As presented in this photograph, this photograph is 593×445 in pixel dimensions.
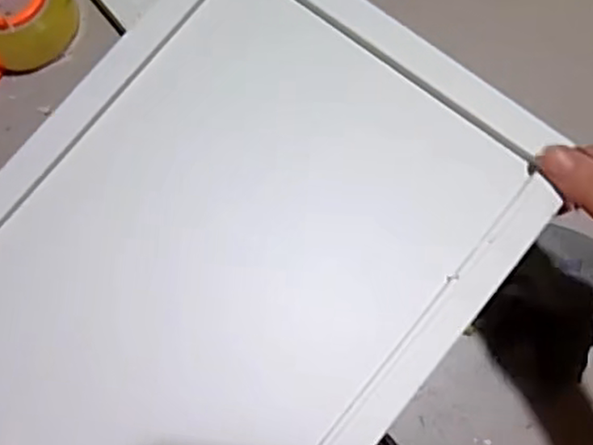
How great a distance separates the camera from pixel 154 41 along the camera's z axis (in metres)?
0.369

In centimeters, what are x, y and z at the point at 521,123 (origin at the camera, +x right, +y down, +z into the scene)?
(11.9, -5.2, 36.4)

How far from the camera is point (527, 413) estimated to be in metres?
0.503

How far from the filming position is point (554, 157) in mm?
351

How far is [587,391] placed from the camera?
0.516 m

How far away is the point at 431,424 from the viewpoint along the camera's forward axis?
0.501 metres

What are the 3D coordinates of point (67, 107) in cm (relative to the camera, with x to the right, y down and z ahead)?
(-12.8, -6.4, 35.1)

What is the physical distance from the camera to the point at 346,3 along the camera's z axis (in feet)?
1.240

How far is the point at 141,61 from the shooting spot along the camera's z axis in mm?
365

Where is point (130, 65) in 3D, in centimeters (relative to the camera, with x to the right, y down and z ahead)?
(-9.4, -8.8, 36.1)

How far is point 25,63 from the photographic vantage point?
55.6cm

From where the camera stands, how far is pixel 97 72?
0.355 m
